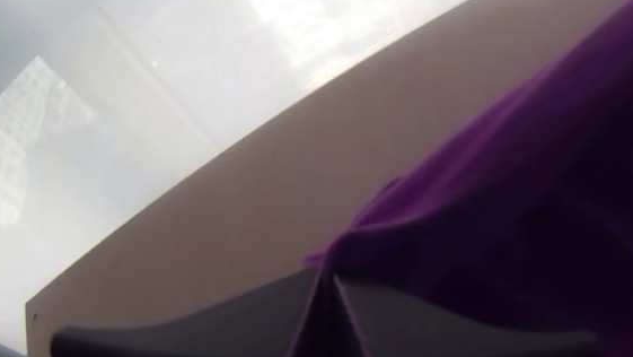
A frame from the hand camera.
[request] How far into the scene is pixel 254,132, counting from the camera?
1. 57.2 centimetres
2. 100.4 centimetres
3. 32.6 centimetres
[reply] 3. 32.6 centimetres
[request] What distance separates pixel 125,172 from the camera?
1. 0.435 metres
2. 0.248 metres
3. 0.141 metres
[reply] 1. 0.435 metres
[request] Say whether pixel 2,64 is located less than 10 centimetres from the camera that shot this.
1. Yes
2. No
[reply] 2. No
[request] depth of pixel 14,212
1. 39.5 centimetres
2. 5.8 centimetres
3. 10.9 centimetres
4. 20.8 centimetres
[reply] 1. 39.5 centimetres
